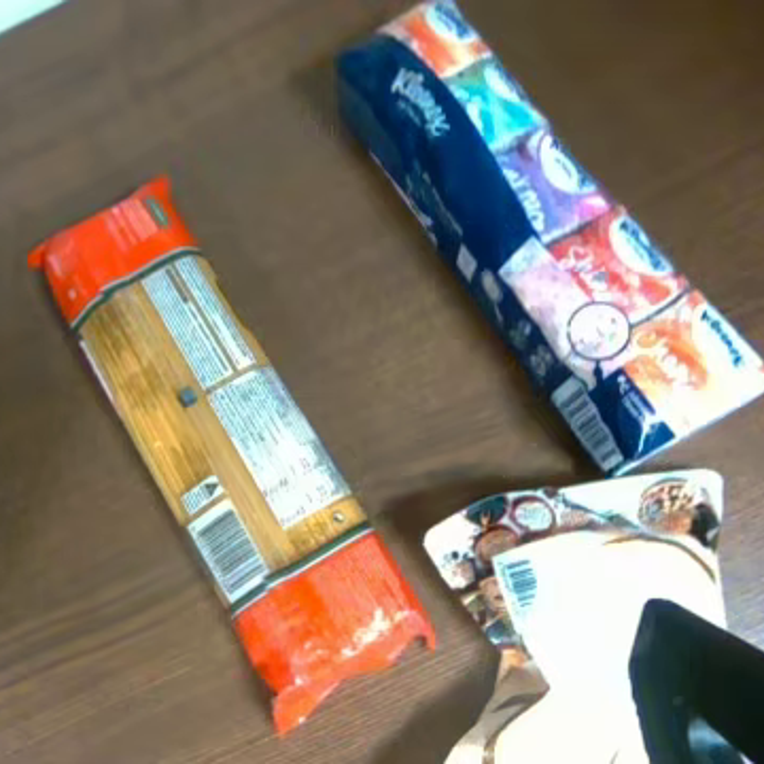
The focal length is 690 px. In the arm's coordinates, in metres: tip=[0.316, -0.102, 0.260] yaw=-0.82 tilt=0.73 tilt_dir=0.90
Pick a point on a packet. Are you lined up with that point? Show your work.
Packet: at (315, 593)
Going straight down, the gripper lands at: (359, 605)
Error right in the picture ≈ -0.020 m
Error up in the picture ≈ 0.005 m
Picture right, in the arm's axes = (cos(yaw), sin(yaw)) = (cos(-0.82), sin(-0.82)) = (0.682, -0.731)
Picture up, in the arm's axes = (-sin(yaw), cos(yaw)) = (0.731, 0.682)
Move = error right * picture right + error up * picture up = -0.020 * (0.682, -0.731) + 0.005 * (0.731, 0.682) = (-0.010, 0.018) m
Target = tip + move = (0.316, -0.102) + (-0.010, 0.018) = (0.306, -0.084) m
Length of the move = sqrt((-0.010)^2 + 0.018^2) = 0.021 m
Lined up (within 0.02 m)? 0.021 >= 0.02, so no
